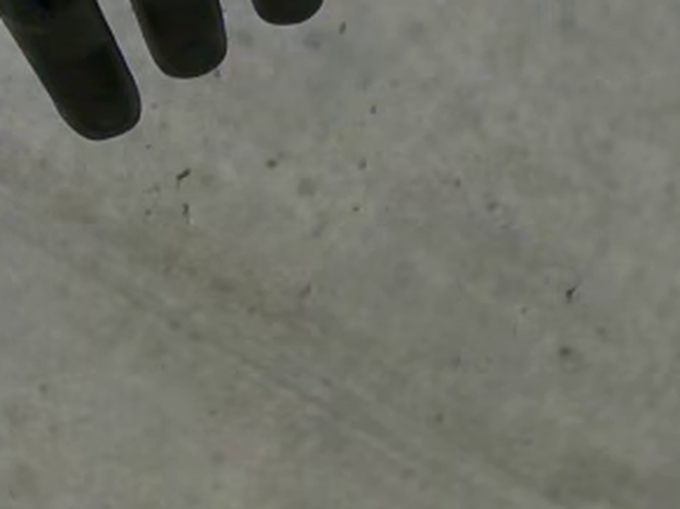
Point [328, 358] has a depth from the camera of 583 mm.
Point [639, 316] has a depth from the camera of 588 mm.
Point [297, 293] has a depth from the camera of 596 mm.
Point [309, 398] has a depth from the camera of 576 mm.
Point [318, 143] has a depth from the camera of 626 mm.
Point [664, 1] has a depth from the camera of 656 mm.
